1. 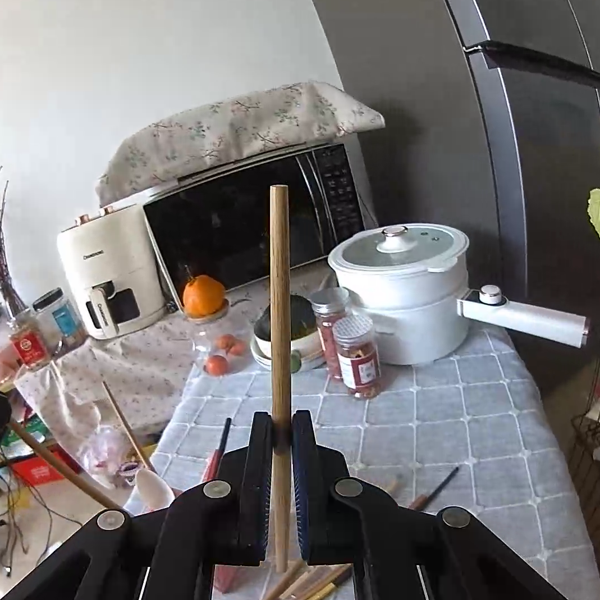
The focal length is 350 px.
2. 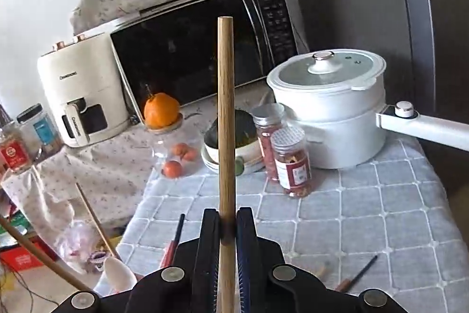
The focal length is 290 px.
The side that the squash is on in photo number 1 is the left.
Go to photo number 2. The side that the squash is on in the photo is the left.
